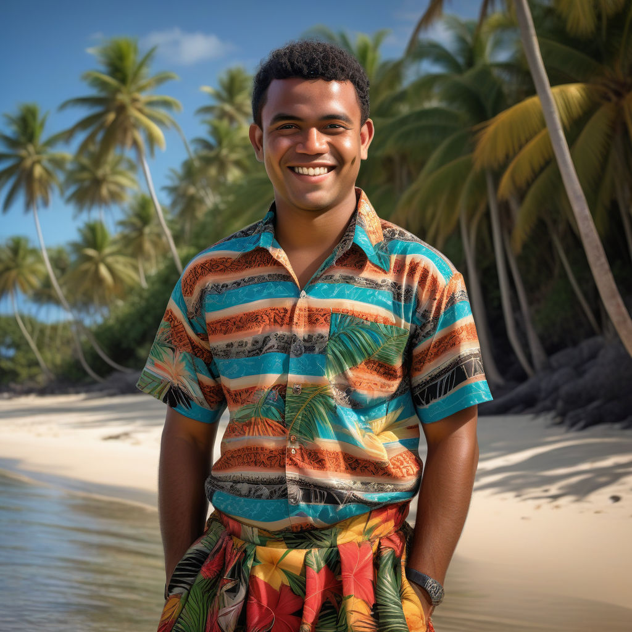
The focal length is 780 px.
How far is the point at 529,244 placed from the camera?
61.1ft

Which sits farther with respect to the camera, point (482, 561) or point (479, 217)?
point (479, 217)

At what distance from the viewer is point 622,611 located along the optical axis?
456 cm

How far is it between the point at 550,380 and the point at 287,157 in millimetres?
12365

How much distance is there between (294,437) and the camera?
157 centimetres

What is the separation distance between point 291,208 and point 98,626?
3.66 meters

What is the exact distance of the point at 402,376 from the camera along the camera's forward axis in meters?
1.65

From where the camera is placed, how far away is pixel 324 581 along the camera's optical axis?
154 cm

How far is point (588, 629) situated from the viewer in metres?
4.28

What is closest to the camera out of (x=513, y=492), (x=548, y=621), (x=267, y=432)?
(x=267, y=432)

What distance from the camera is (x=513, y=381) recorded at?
17109mm

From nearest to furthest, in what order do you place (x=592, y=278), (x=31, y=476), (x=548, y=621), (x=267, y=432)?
(x=267, y=432)
(x=548, y=621)
(x=31, y=476)
(x=592, y=278)

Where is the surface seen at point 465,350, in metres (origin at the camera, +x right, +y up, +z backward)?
(0.31, -0.07, -1.61)

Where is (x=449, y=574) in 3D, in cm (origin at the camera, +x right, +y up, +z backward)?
(94, -182, -549)

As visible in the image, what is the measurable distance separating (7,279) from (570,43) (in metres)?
35.8

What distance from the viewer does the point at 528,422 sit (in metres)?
11.6

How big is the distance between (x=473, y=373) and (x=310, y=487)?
0.41 meters

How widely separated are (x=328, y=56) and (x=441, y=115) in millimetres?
16474

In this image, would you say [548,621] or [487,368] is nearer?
[548,621]

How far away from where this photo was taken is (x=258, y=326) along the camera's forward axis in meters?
1.65

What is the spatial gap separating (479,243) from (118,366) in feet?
61.6

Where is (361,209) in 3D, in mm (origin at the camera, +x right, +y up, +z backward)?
(102, 240, -1758)

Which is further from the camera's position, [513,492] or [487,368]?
[487,368]
